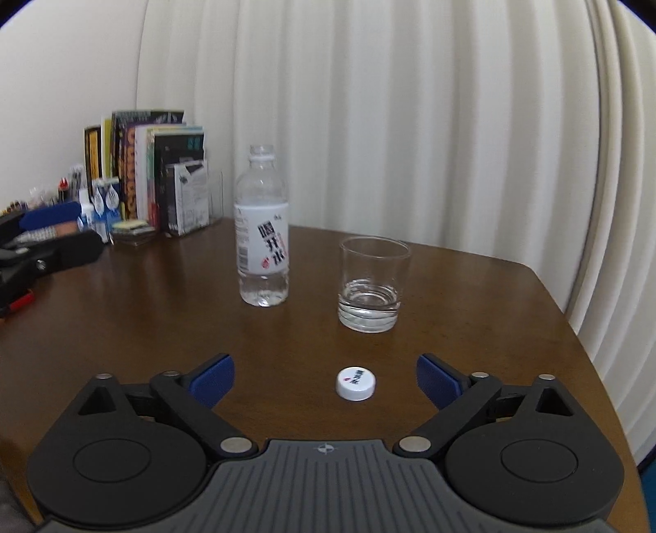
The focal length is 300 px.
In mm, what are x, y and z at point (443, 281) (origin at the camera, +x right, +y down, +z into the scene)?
(178, -2, 443)

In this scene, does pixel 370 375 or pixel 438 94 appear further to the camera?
pixel 438 94

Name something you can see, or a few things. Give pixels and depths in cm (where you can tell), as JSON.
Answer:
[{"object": "uncapped water bottle", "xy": [262, 229]}, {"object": "white bottle cap", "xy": [355, 383], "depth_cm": 22.5}, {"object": "brown wooden table", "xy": [492, 328], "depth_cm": 32.2}, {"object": "clear glass tumbler", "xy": [374, 282]}]

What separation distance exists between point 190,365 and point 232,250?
1.031ft

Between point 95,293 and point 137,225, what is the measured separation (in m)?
0.252

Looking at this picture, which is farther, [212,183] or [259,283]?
[212,183]

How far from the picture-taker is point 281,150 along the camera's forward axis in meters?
0.674

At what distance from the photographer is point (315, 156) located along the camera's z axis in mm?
672

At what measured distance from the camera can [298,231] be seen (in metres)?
0.655

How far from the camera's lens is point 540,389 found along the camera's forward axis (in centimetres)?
7.0

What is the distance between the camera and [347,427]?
0.660 ft

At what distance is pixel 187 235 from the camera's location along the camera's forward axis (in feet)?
2.022

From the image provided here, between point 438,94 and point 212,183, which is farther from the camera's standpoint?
point 212,183

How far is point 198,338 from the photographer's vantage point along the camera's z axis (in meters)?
0.287

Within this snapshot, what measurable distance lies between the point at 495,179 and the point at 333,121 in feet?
1.224

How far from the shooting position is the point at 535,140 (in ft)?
1.512

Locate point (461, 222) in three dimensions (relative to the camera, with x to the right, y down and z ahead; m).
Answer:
(0.287, -0.129, 0.600)

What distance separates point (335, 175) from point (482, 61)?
0.426m
